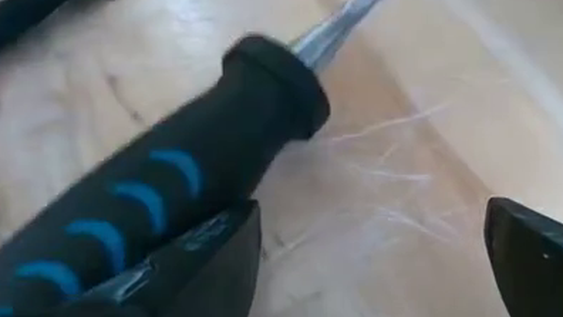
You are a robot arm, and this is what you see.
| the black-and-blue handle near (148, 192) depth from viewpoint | 95 mm |
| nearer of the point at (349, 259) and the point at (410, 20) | the point at (349, 259) |
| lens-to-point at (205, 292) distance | 72 mm |
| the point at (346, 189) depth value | 135 mm |
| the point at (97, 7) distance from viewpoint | 177 mm |
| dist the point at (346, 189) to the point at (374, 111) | 30 mm |
